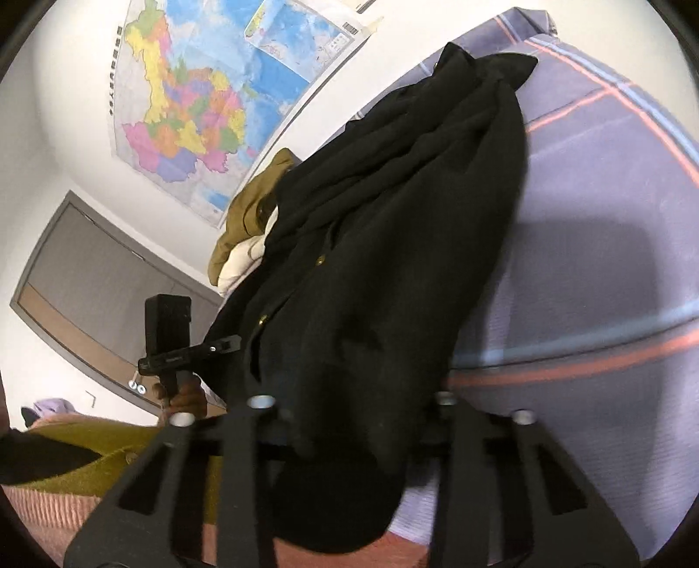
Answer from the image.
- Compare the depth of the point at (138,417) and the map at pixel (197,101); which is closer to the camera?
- The map at pixel (197,101), by the look of it.
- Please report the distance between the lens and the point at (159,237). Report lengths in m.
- Approximately 1.299 m.
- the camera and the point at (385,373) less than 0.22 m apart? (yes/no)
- Yes
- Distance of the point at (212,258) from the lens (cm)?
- The camera is 64.7 cm from the point at (212,258).
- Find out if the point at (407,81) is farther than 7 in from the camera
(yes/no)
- Yes
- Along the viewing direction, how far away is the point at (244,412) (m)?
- 0.077 m.
